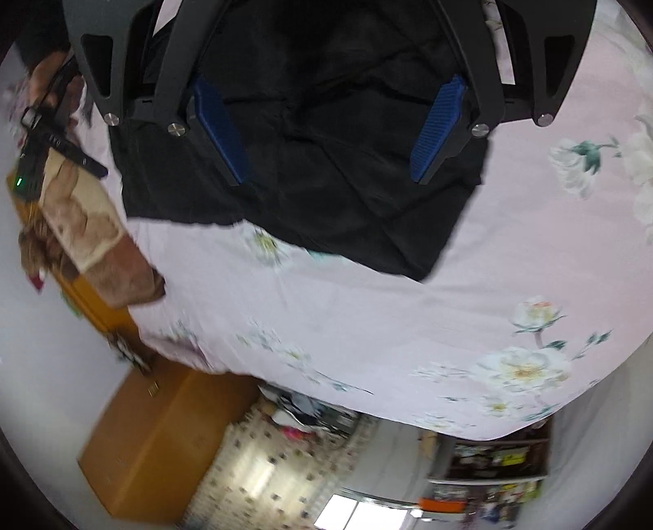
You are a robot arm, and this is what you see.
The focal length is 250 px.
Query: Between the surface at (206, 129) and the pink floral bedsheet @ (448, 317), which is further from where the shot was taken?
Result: Probably the pink floral bedsheet @ (448, 317).
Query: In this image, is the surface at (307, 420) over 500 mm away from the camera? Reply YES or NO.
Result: YES
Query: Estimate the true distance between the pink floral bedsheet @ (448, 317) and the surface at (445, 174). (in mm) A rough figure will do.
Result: 231 mm or so.
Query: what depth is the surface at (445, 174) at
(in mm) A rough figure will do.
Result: About 183 mm.
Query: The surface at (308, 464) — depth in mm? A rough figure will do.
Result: 1245 mm or so.
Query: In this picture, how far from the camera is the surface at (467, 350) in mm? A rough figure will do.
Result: Its depth is about 353 mm.
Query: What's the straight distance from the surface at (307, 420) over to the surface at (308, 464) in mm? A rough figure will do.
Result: About 389 mm, straight-line.
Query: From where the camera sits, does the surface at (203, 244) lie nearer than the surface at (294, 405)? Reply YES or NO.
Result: YES
